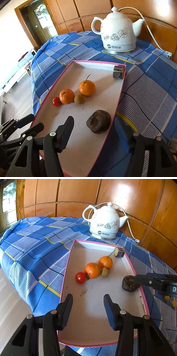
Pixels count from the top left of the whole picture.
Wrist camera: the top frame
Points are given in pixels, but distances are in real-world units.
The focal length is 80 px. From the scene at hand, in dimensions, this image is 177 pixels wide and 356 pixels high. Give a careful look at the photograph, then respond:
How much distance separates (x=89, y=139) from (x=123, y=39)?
0.316 m

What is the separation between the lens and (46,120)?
0.202m

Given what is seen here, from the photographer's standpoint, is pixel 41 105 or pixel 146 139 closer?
pixel 146 139

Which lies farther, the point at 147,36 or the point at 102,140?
the point at 147,36

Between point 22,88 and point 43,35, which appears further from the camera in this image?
point 43,35

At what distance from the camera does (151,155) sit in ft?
0.136

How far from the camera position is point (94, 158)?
121 mm

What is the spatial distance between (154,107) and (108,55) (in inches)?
9.74

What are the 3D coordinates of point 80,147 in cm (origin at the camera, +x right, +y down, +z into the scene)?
(-2.0, 12.1, 14.2)

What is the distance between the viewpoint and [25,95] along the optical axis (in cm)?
128.1

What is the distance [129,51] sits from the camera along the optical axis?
0.917 feet

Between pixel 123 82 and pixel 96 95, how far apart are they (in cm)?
7.5

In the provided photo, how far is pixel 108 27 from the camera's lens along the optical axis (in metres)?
0.235

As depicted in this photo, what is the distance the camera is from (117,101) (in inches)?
5.94

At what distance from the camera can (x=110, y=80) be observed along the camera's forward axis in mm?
224

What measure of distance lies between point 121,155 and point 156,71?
0.256 m

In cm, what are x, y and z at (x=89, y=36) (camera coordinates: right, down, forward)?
(0.3, -37.4, 51.6)

